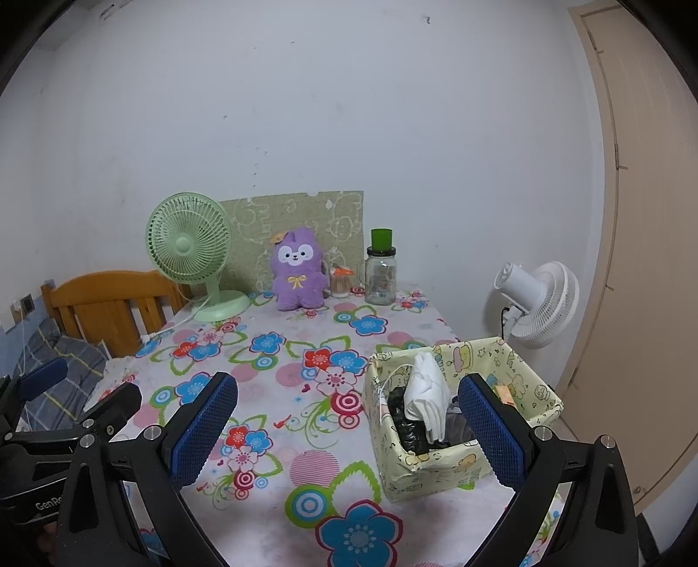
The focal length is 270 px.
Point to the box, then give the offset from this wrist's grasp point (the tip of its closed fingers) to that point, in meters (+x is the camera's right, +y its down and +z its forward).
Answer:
(530,373), offset (0.219, 0.053, 0.129)

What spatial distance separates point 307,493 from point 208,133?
84.7 cm

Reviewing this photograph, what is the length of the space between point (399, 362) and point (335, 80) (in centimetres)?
73.1

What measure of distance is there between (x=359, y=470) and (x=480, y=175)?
2.682ft

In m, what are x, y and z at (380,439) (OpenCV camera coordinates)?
(0.033, 0.139, 0.238)

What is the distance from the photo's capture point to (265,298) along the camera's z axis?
2.422ft

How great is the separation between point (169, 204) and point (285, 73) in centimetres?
48.1

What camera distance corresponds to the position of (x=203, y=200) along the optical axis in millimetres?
483

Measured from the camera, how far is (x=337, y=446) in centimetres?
29.8

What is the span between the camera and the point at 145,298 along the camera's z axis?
28.53 inches

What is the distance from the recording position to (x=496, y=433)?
0.074 meters

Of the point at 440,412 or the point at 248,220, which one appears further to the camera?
the point at 248,220

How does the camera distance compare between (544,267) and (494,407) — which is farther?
(544,267)

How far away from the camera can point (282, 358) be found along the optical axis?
0.475m

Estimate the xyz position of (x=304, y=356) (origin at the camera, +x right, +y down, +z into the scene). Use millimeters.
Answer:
(-78, 107, 482)

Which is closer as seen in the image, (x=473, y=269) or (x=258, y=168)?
(x=258, y=168)

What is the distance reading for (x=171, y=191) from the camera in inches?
25.14

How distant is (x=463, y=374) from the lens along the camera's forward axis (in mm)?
333
